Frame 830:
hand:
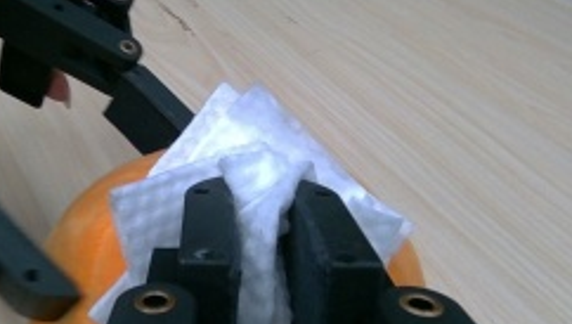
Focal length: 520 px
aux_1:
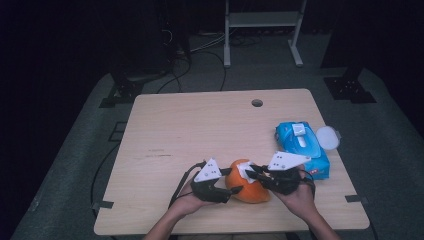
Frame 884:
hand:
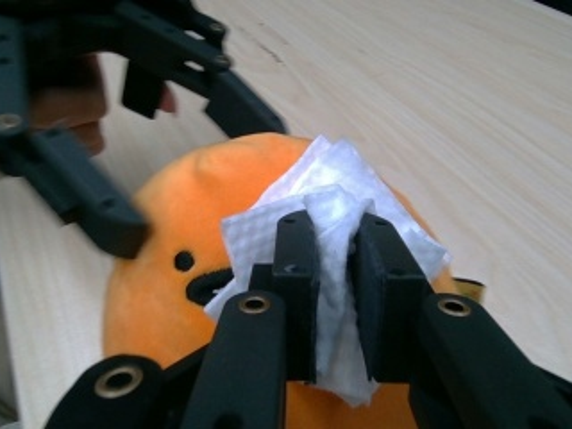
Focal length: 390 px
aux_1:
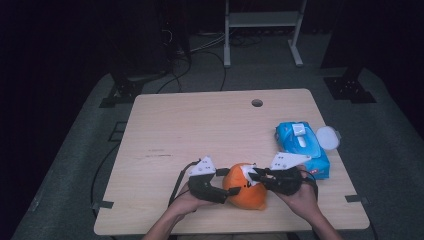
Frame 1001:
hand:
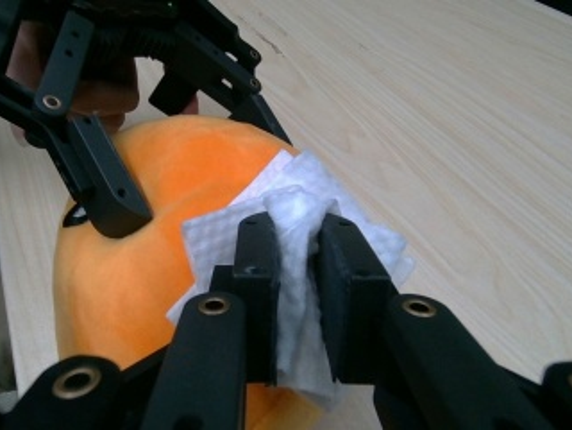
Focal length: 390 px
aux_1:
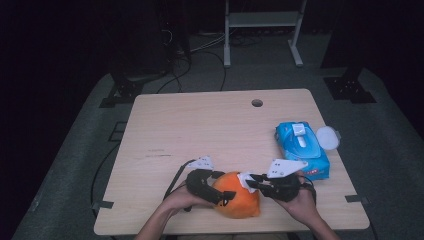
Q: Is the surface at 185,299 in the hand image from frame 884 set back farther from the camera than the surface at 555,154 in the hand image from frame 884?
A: nope
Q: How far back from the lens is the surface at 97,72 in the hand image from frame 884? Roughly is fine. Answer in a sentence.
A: The depth of the surface at 97,72 in the hand image from frame 884 is 18 cm.
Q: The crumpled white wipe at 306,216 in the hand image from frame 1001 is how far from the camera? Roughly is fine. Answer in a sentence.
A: Relative to the camera, the crumpled white wipe at 306,216 in the hand image from frame 1001 sits at a depth of 10 cm.
